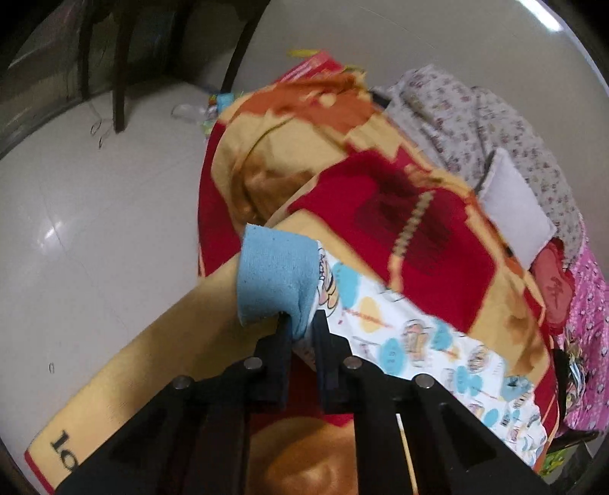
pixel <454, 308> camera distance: 210 millimetres.
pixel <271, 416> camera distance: 114 millimetres.
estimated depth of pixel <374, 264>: 206 millimetres.
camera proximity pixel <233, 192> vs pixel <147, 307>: Pixel <233, 192>.
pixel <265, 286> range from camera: 127 millimetres.
